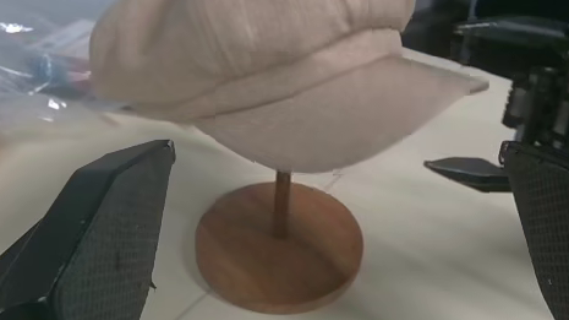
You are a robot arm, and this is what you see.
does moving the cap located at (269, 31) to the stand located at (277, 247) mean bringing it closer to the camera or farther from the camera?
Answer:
farther
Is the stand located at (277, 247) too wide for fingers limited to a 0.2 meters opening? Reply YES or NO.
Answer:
NO
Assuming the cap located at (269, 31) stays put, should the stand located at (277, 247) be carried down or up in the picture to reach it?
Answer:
up
